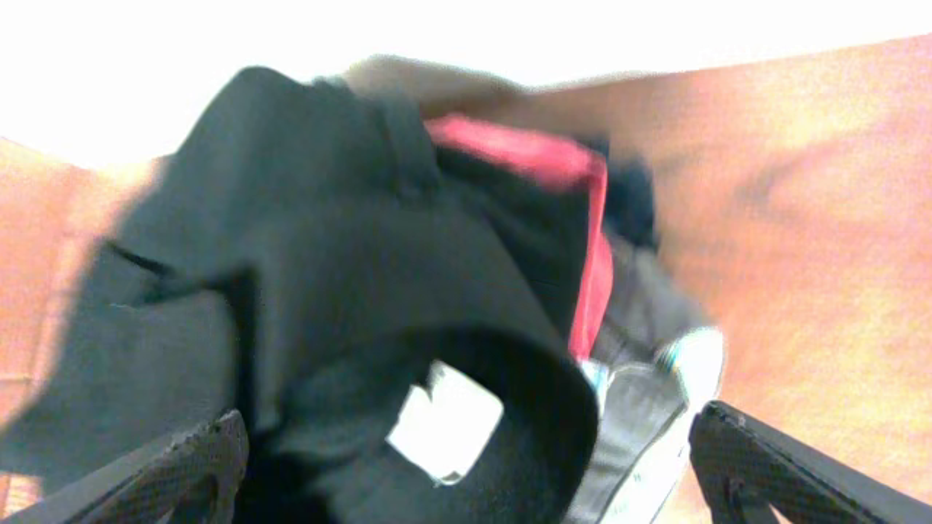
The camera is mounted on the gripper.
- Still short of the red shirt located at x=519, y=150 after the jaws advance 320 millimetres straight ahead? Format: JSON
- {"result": false}
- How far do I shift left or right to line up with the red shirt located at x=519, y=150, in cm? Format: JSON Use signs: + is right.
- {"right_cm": 2.5}
